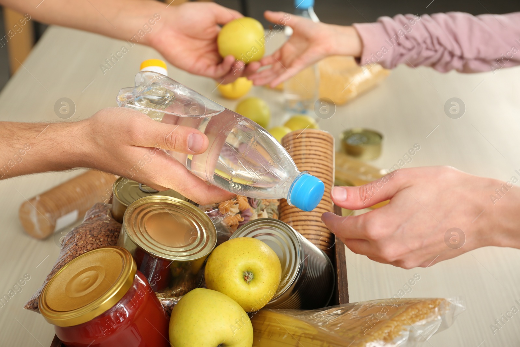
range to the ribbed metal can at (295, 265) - 526 mm
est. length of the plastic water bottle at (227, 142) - 219 mm
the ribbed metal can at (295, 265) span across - 79 mm
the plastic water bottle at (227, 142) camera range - 538 mm
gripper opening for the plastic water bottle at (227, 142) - 74 mm
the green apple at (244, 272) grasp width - 69 mm
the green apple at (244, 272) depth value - 499 mm
